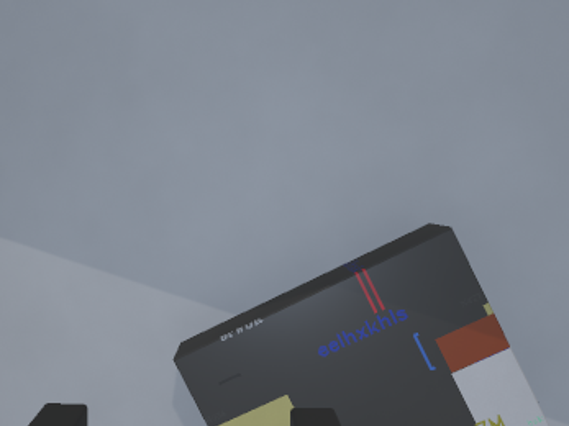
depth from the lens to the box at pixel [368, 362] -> 0.190 meters
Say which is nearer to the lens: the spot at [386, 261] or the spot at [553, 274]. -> The spot at [386, 261]
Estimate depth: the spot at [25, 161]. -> 0.191 meters
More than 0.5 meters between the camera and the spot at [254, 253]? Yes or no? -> No
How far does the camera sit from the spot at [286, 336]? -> 0.185 meters
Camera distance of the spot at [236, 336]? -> 0.183 meters
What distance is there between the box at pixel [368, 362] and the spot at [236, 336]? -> 0.060 meters
